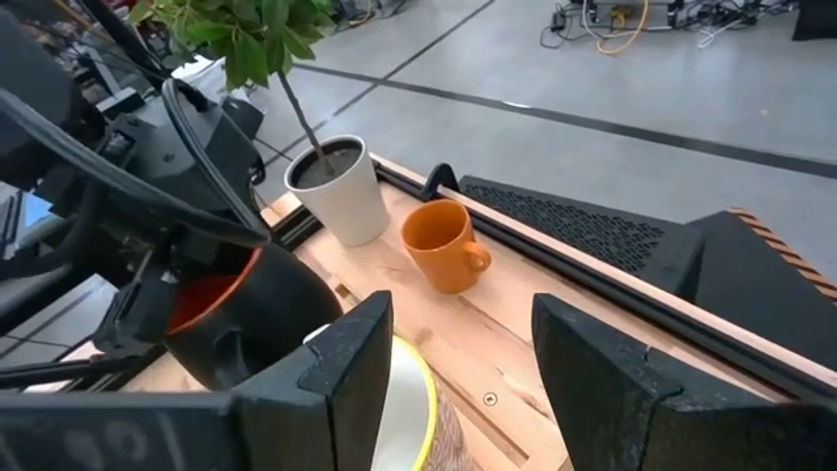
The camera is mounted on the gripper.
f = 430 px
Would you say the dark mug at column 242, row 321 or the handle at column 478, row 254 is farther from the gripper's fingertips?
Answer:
the handle
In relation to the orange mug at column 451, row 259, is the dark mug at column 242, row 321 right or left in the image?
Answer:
left
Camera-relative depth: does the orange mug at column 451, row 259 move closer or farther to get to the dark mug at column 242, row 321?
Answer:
closer
